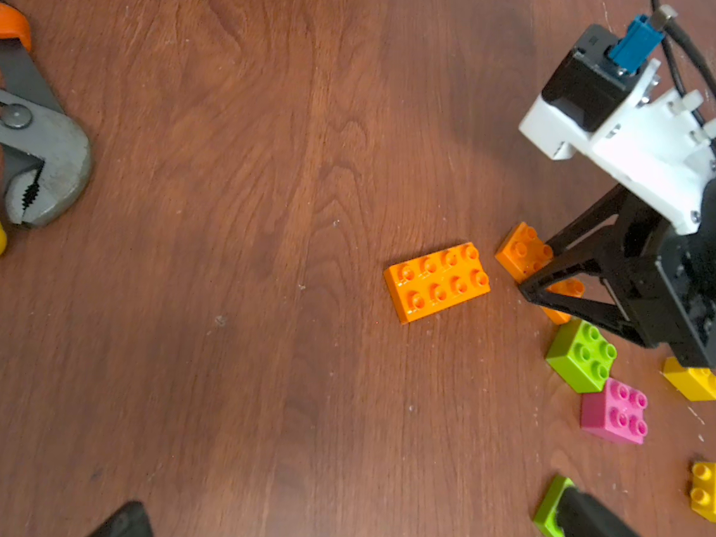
Q1. Which way, up or down in the image, would the orange brick @ (440,280) have to slide to end up at the pink brick @ (613,409)?
A1. down

Q2. In this wrist-camera shot, is the orange brick @ (440,280) to the right or the left of the small lime green brick @ (580,356)?
A2. left

Q3. On which side of the pink brick @ (613,409) does the gripper appear in the picture, right or left?
A3. left

Q4. If the camera-carrying gripper advances 6.3 cm, do the fingertips stop short of the point even with the pink brick @ (613,409)?
A4. yes

Q5. Does the gripper undershoot the small lime green brick @ (580,356) with its fingertips when it advances 10 cm in its pointing direction?
A5. yes

